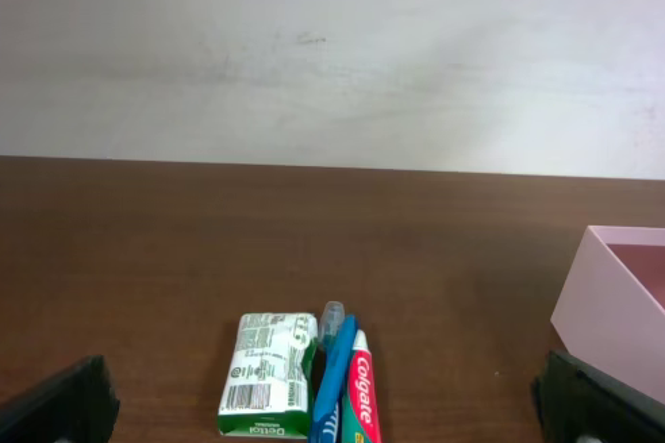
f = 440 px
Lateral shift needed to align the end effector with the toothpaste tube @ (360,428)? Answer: Right: 0.017 meters.
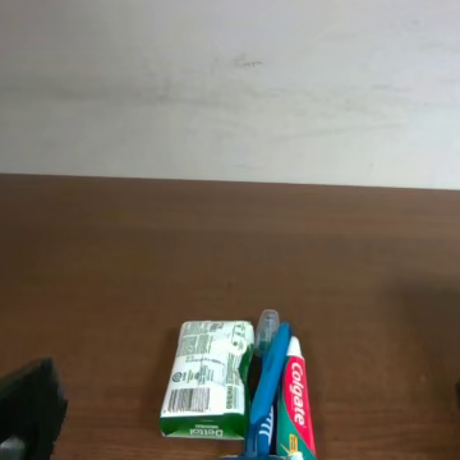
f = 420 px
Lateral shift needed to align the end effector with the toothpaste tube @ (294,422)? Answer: Right: 0.018 meters.
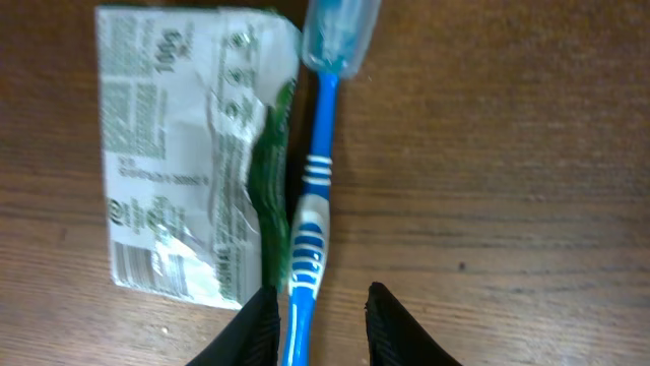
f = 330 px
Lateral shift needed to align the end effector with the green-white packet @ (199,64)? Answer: Left: 0.032 meters.
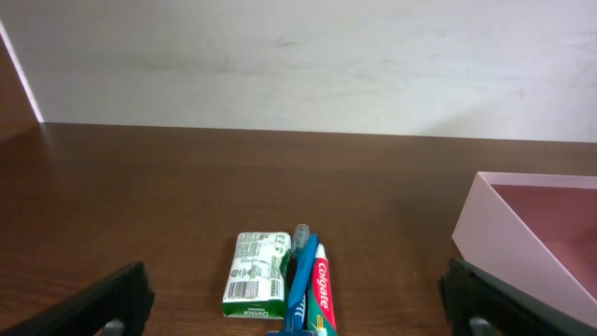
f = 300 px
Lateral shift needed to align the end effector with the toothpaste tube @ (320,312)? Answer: Right: 0.017 meters.
